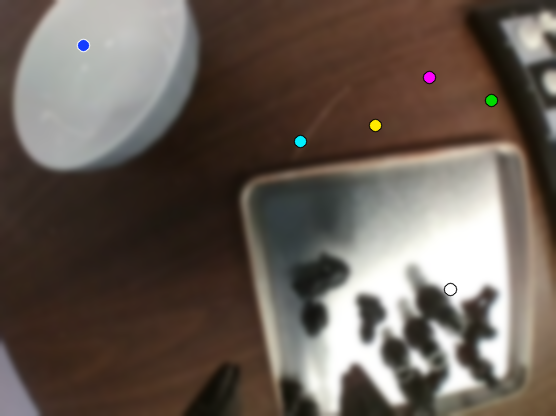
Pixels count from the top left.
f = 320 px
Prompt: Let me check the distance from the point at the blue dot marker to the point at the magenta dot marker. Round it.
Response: 21 centimeters

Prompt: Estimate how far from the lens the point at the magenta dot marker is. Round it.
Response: 17 centimeters

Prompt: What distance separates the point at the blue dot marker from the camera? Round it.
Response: 16 centimeters

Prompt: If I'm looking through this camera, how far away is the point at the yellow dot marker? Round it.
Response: 17 centimeters

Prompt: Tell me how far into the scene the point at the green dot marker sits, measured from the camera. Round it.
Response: 16 centimeters

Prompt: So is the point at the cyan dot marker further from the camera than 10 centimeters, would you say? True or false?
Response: True

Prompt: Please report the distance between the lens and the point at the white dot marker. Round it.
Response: 17 centimeters

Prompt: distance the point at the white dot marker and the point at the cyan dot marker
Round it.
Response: 13 centimeters

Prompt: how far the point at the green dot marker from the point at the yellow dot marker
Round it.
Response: 8 centimeters

